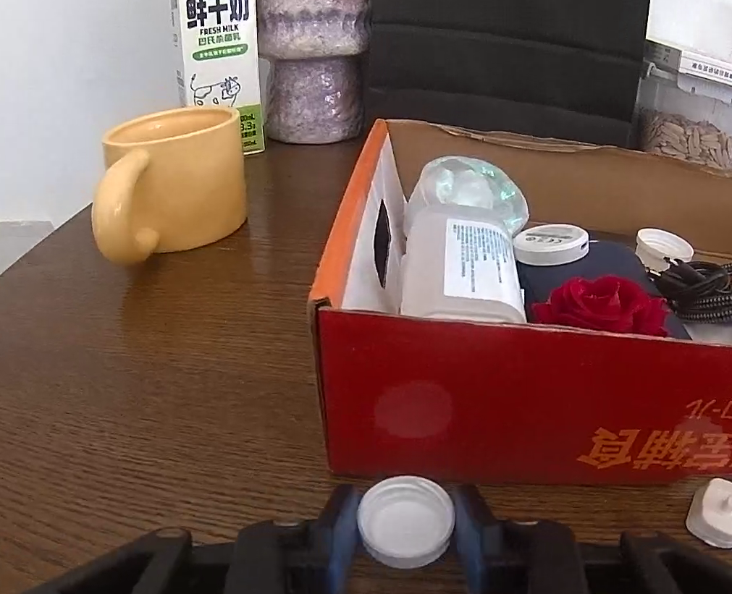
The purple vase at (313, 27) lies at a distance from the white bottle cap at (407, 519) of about 0.458 meters.
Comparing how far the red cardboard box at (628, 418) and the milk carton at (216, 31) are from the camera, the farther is the milk carton.
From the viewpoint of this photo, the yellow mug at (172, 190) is 0.316 meters away.
